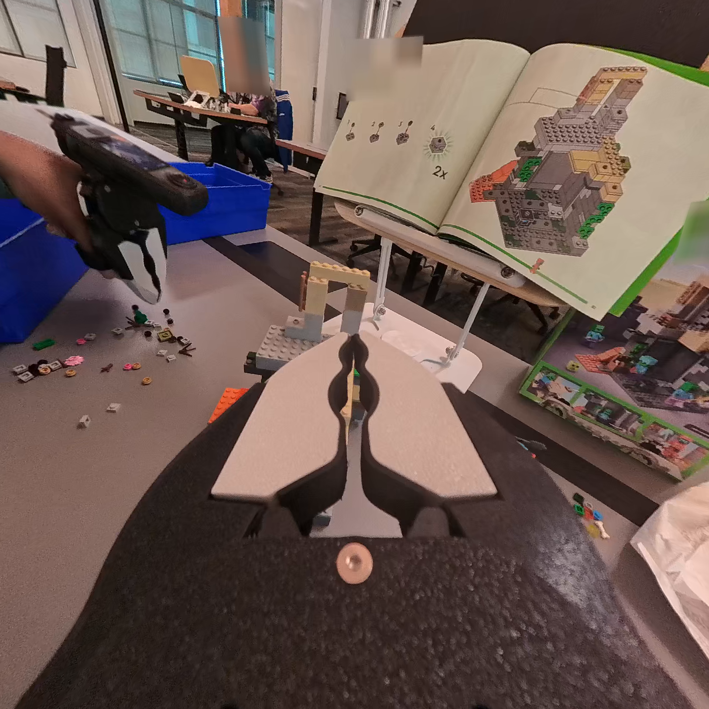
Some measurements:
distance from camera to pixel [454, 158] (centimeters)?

30.6 cm

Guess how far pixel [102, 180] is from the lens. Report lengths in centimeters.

28.1 cm

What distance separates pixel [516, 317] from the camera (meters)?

2.205 m

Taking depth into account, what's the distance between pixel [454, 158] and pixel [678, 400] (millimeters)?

349 mm

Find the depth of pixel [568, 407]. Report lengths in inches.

14.9 in

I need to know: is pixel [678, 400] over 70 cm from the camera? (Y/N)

N

